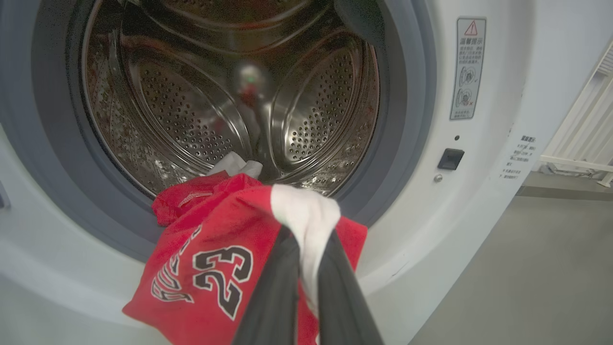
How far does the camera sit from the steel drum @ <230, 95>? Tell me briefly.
Around 49.5 centimetres.
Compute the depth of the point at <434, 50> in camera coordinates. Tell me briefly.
Roughly 17.9 centimetres.
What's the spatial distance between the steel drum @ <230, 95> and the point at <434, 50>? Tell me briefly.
Roughly 41.5 centimetres in a straight line.
